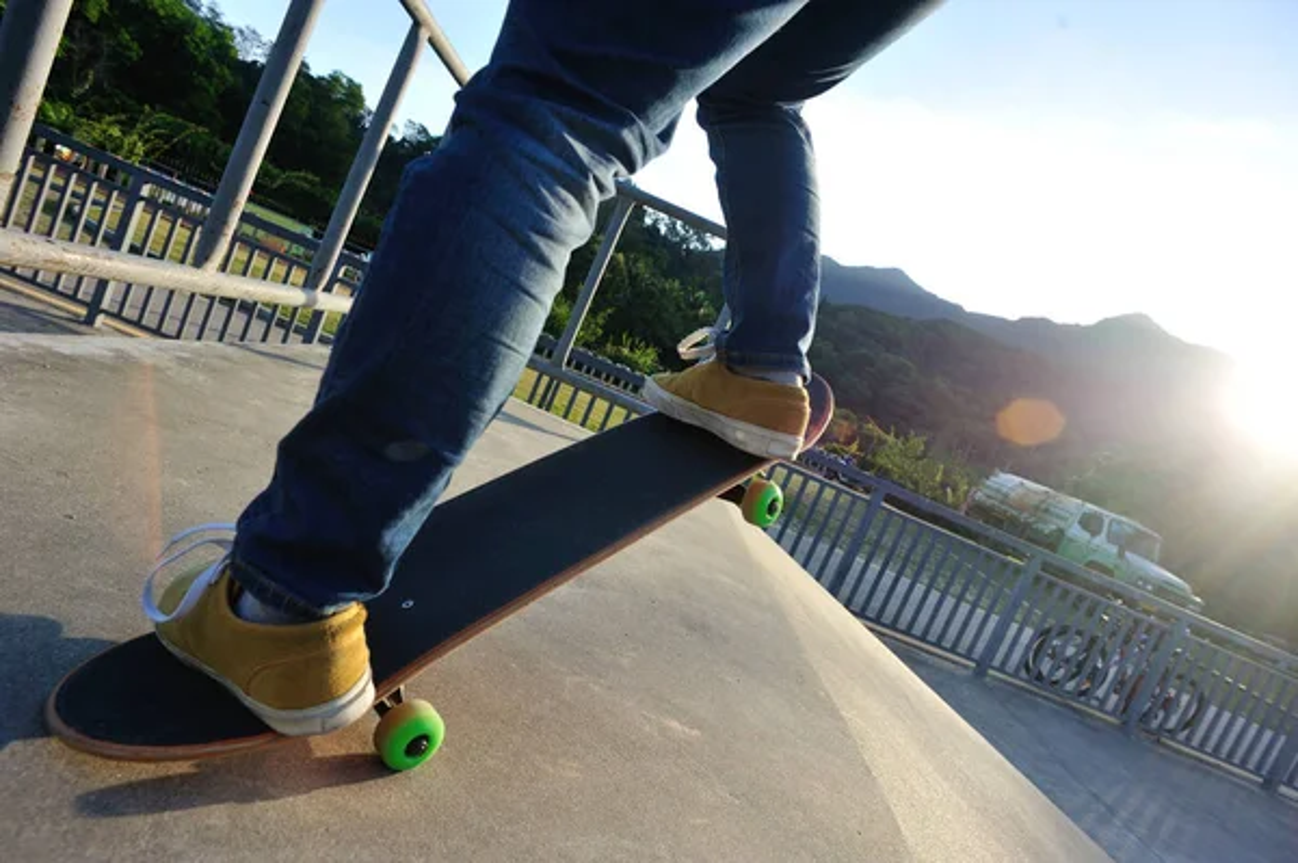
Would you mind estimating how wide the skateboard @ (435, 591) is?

About 16.8cm.

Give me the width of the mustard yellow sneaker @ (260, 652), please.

Around 10.5cm across.

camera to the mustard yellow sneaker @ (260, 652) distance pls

I'd estimate 62.9cm.

